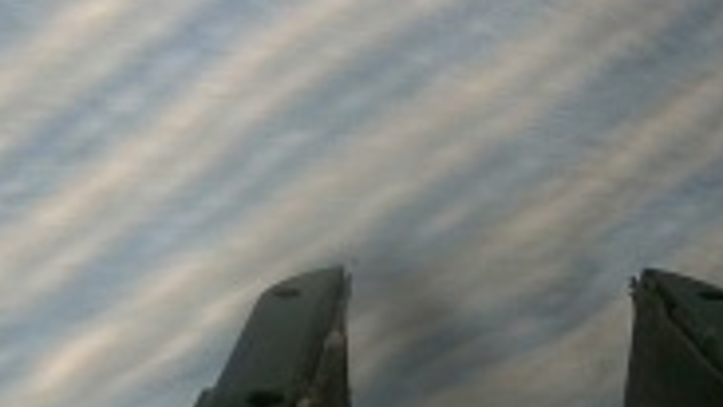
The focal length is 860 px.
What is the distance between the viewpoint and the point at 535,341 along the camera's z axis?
118mm

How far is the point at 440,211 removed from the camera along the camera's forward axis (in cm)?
11.9

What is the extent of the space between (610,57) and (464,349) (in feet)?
0.146

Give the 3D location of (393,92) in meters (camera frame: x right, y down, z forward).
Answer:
(0.005, -0.015, 0.120)

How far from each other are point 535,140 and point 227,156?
0.043 metres

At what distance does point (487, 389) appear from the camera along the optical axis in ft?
0.390

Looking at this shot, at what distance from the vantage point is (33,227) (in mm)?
125

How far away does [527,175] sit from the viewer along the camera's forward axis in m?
0.118

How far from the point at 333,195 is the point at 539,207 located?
0.028 meters

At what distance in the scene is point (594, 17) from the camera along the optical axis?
117 millimetres

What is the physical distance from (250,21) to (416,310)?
0.150 ft

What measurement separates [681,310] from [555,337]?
36mm

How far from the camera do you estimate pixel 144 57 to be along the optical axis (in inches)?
4.84

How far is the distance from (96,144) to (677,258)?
0.270ft

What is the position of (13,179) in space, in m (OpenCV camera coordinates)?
(-0.049, -0.003, 0.125)

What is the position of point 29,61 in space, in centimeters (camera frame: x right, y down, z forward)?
(-4.6, -1.9, 12.4)

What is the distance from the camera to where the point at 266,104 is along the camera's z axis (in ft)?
0.399

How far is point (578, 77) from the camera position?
11.8cm
